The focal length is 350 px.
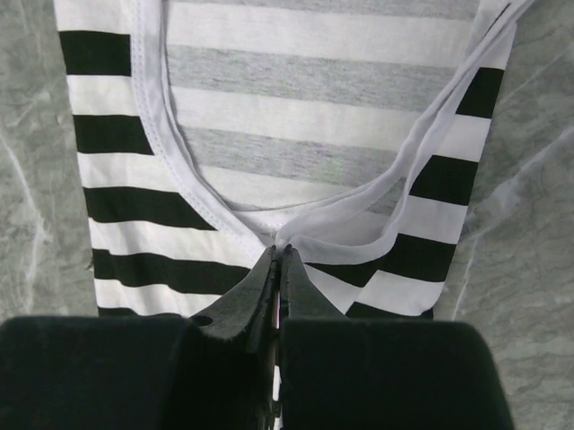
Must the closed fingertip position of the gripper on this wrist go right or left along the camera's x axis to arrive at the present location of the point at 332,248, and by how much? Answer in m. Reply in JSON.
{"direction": "right", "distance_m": 0.025}

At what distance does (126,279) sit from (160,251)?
0.030 metres

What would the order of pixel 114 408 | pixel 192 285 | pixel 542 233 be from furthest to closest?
pixel 192 285 → pixel 542 233 → pixel 114 408

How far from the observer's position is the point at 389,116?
16.4 cm

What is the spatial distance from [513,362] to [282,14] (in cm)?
21.1

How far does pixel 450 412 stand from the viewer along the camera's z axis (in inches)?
1.13

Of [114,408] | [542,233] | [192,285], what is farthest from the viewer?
[192,285]

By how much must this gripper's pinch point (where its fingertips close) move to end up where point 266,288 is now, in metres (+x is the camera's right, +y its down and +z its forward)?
(-0.002, 0.002, -0.052)

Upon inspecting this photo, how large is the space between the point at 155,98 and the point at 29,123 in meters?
0.086

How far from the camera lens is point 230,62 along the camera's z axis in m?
0.171

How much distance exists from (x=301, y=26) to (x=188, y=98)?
0.066 metres

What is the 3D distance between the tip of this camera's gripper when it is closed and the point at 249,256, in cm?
4.5

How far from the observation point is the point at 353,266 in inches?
7.18

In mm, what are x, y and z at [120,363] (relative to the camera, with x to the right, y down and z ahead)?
(-15, 13, 31)

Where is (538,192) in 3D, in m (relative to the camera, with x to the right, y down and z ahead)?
(0.113, -0.010, 0.161)

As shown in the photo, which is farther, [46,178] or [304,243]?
[46,178]

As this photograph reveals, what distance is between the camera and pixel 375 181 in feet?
0.561

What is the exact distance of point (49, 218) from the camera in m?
0.215

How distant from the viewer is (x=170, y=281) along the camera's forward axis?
8.07 inches

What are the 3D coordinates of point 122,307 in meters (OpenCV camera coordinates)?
(-0.105, 0.058, 0.215)

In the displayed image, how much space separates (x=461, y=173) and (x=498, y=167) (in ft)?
0.056

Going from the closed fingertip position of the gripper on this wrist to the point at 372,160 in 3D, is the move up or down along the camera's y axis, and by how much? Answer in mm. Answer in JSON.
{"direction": "up", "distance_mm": 44}

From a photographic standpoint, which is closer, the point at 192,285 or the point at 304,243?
the point at 304,243

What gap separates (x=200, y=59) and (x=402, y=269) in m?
0.145

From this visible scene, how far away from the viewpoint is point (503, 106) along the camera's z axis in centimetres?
15.4

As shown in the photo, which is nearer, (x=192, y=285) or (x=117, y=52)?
(x=117, y=52)

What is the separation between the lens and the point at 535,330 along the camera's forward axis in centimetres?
17.8
